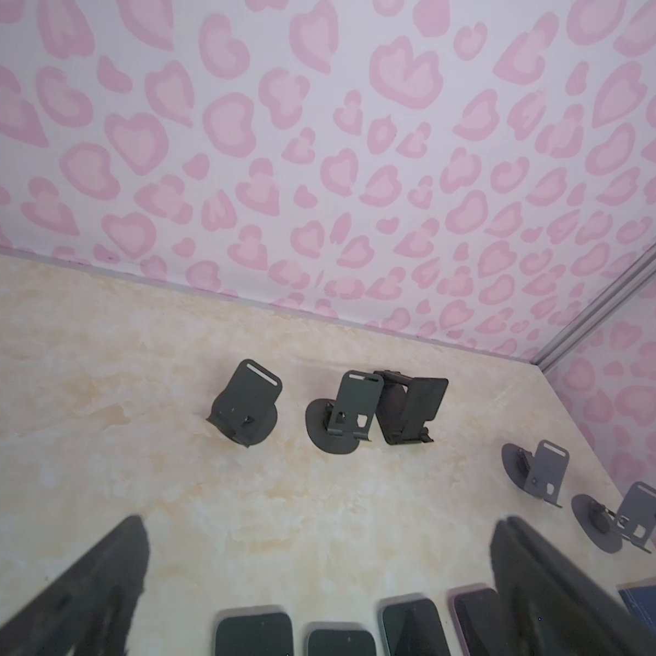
Is the target, the black textured phone stand @ x=411, y=397, left or right of where the fingers are?
right
Along the approach vector, what's the offset from the TCP to the black textured phone stand @ x=411, y=397 in centimeters? Digits only.
35.1
